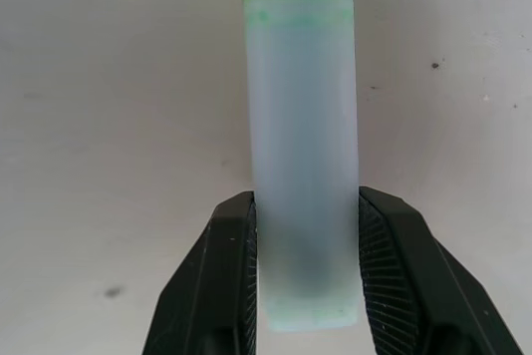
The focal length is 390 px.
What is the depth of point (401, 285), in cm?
6.4
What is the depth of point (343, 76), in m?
0.082
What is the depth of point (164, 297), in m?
0.064
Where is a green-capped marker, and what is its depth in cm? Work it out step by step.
Pixel: (301, 157)
Opposite edges: (250, 130), (356, 125)
Apparent size = √((356 − 250)² + (130 − 125)²) = 106 px
Physical size ≈ 2.3 cm
Depth = focal length × physical size / apparent size = 390 × 2.3 / 106 = 8.5 cm
